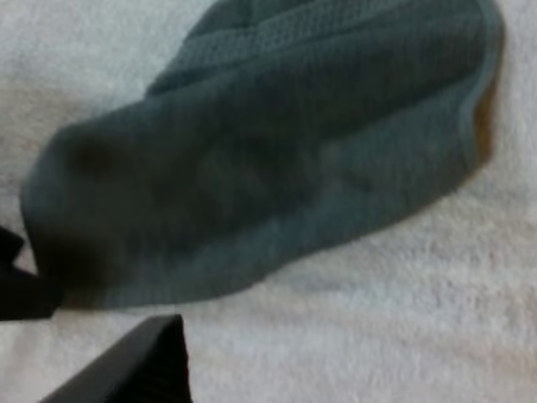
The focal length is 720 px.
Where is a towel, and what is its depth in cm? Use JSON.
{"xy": [299, 140], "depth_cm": 43.1}
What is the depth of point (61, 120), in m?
0.485
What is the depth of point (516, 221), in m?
0.397
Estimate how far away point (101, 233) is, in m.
0.460
